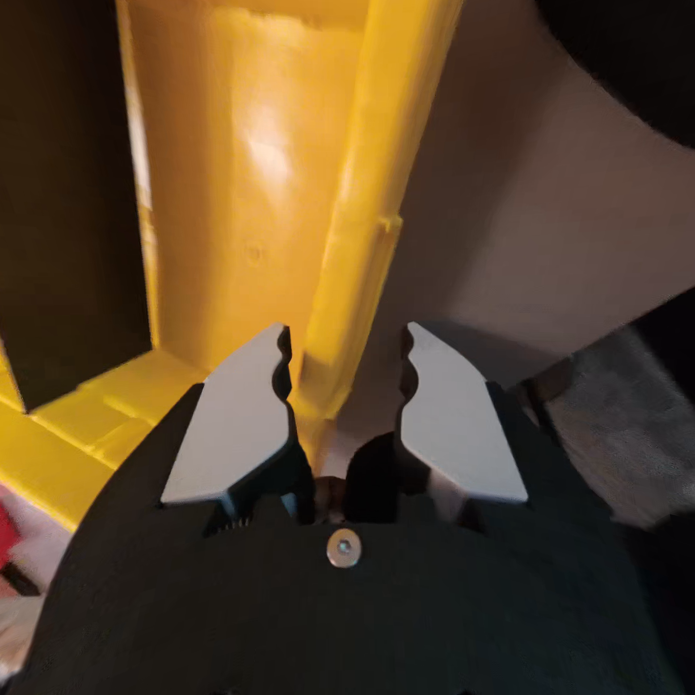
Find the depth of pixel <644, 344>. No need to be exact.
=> 16 cm
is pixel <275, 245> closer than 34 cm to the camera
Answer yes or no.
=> Yes
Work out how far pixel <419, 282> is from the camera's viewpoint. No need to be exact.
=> 14 cm
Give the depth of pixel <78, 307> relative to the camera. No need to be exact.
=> 16 cm
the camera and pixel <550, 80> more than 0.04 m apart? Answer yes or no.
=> Yes
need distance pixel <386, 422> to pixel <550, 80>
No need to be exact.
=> 16 cm
